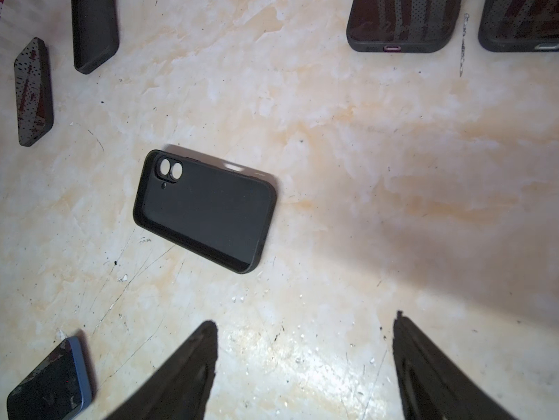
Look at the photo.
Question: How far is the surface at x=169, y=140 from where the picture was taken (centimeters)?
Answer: 26.0

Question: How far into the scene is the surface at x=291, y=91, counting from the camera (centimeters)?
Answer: 19.9

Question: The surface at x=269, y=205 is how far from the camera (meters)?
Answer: 0.192

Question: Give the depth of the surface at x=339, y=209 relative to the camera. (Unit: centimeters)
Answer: 17.1

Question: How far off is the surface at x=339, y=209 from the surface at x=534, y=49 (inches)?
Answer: 5.9

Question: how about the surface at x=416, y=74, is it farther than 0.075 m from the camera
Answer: Yes

